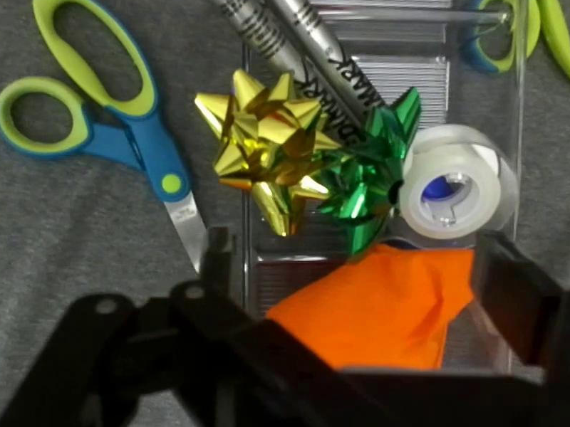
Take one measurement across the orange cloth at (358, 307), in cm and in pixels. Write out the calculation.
Actual size: about 8.2 cm
Edges: (273, 307), (464, 307)
Size in pixels = 464 - 273 = 191 px
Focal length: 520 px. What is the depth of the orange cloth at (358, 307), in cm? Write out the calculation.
Depth = focal length * actual size / size in pixels = 520 * 8.2 / 191 = 22.3 cm
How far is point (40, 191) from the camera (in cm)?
28.0
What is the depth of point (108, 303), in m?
0.111
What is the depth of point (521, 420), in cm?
8.4
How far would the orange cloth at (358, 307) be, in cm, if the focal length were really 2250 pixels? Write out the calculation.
Depth = focal length * actual size / size in pixels = 2250 * 8.2 / 191 = 96.6 cm
